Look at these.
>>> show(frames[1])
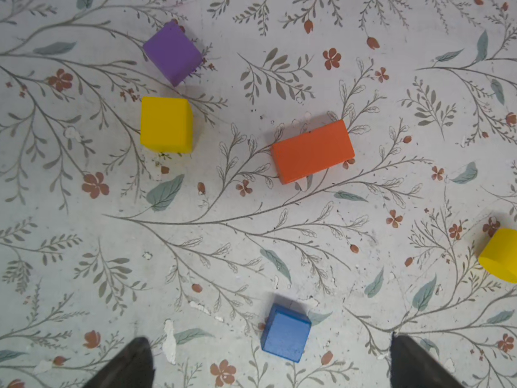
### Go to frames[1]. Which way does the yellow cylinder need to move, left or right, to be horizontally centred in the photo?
left

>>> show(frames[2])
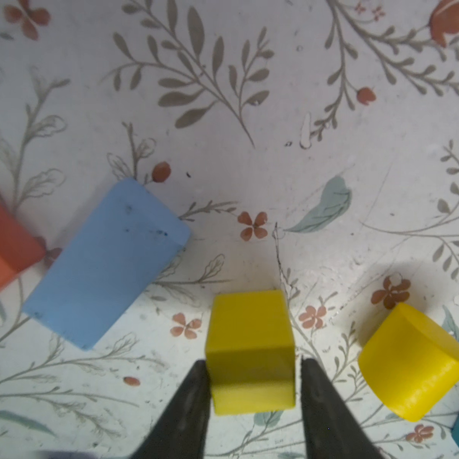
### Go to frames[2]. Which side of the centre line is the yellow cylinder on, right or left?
right

